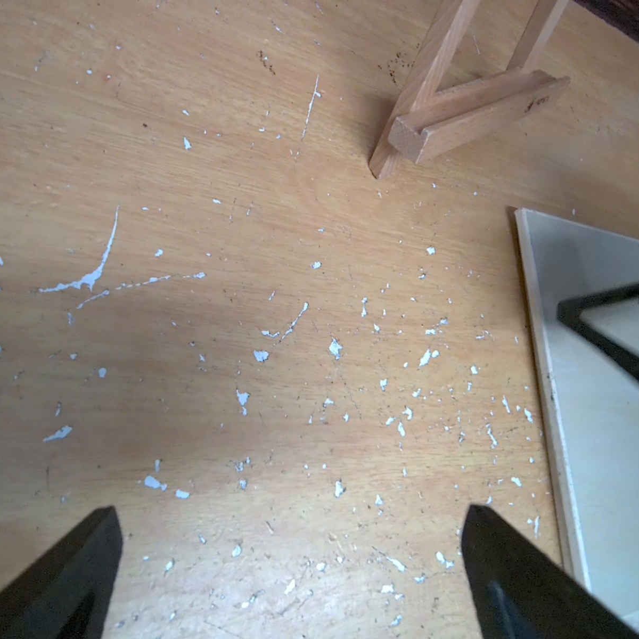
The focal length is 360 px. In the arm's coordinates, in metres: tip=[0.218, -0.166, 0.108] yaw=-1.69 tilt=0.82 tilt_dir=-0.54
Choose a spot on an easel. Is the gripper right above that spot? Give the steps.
Easel: pixel (436, 121)
Where the gripper would land: (204, 476)
Offset right in the picture: about 0.128 m
Offset up in the picture: about 0.206 m
Picture right, in the arm's axes = (cos(yaw), sin(yaw)) = (cos(-1.69), sin(-1.69)) = (-0.119, -0.993)
Picture up, in the arm's axes = (-sin(yaw), cos(yaw)) = (0.993, -0.119)
Move = offset right * picture right + offset up * picture up = 0.128 * (-0.119, -0.993) + 0.206 * (0.993, -0.119) = (0.189, -0.152) m
New position = tip + move = (0.218, -0.166) + (0.189, -0.152) = (0.407, -0.318) m
Length of the move = sqrt(0.189^2 + (-0.152)^2) = 0.243 m
Lined up (within 0.02 m)? 0.243 >= 0.02, so no
